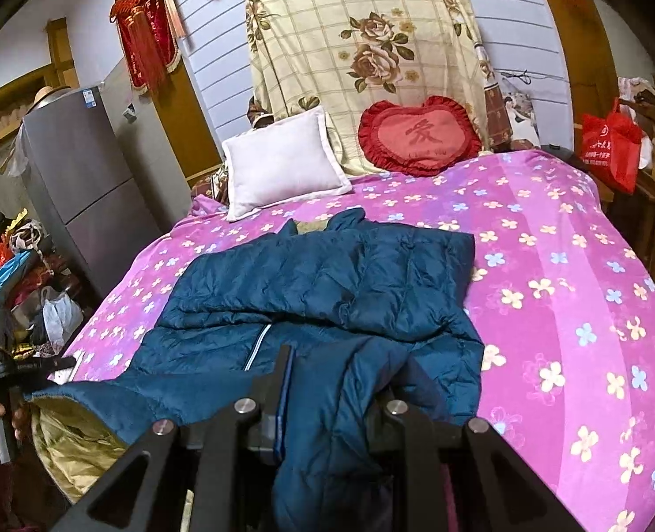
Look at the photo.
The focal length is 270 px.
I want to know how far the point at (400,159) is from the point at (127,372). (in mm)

984

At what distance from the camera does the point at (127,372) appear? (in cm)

35.0

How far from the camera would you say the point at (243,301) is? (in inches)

14.6

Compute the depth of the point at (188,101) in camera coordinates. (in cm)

111.9

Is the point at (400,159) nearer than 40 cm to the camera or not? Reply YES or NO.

NO.

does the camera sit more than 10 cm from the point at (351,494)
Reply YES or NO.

NO.

